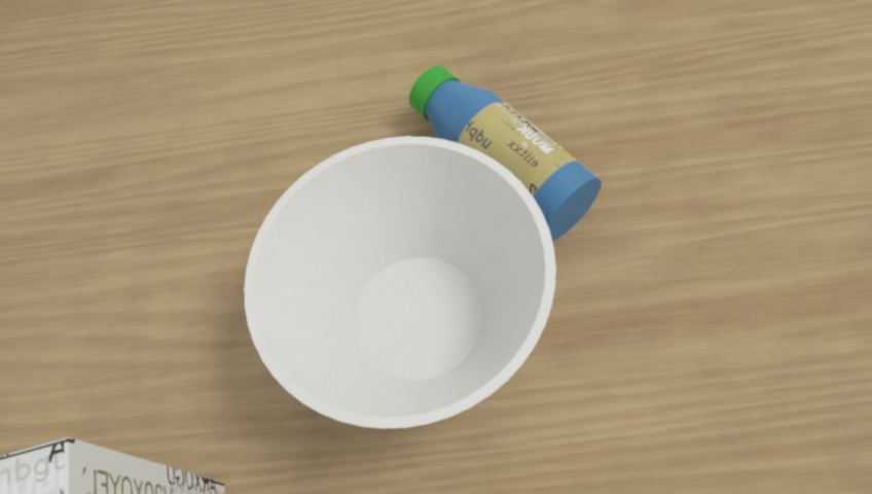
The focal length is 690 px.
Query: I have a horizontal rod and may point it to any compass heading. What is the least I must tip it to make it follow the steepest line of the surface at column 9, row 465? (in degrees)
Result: 0
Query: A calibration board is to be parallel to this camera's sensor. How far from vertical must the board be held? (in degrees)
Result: 64
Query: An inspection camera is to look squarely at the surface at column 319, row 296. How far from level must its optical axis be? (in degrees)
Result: 28
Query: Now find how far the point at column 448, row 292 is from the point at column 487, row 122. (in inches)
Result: 3.7
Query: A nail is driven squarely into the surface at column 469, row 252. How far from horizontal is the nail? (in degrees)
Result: 29
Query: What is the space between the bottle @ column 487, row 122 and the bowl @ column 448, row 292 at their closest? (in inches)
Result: 0.9
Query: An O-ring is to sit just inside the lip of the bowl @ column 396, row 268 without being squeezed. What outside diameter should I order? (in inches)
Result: 5.2
